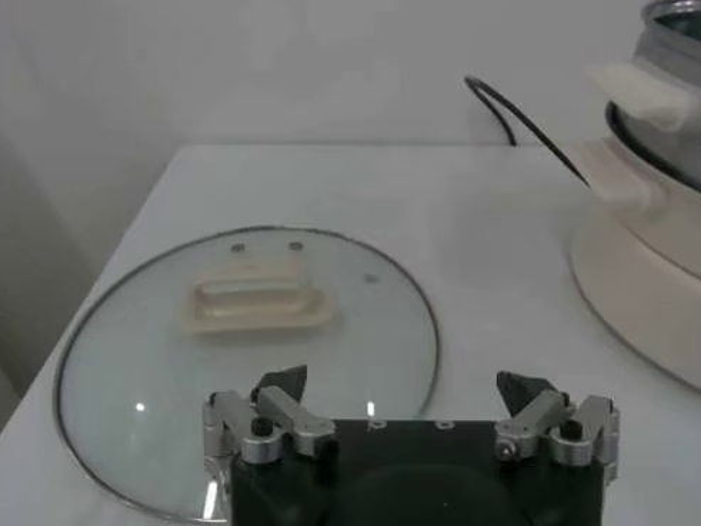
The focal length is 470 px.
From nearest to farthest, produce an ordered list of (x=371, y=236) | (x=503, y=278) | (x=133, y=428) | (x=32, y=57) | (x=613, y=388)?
1. (x=133, y=428)
2. (x=613, y=388)
3. (x=503, y=278)
4. (x=371, y=236)
5. (x=32, y=57)

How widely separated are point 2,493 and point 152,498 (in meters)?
0.090

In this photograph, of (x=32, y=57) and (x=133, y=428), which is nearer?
(x=133, y=428)

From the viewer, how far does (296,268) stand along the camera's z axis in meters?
0.361

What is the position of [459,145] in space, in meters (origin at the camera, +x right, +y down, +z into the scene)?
(0.151, -0.162, 0.642)

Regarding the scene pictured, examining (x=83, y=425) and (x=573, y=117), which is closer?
(x=83, y=425)

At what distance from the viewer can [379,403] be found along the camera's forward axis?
32.6 cm

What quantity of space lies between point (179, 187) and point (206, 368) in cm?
27.7

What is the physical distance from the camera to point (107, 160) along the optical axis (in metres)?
0.652

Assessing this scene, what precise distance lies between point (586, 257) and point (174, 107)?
0.515 metres

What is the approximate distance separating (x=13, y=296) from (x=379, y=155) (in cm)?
65.2

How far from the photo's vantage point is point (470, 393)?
13.32 inches

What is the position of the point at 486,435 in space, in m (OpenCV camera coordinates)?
(0.045, 0.057, 0.152)

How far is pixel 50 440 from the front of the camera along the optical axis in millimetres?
310

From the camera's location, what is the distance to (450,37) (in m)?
0.557

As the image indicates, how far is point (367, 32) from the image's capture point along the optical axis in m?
0.553

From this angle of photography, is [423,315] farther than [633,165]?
Yes

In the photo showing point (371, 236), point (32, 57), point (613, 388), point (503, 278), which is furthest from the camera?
point (32, 57)

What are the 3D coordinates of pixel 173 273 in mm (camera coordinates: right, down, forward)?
(-156, 10, 425)

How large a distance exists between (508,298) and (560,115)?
0.338 m

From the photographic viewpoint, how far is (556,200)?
535 millimetres

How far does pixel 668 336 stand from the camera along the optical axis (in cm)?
32.8

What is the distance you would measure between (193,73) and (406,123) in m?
0.272
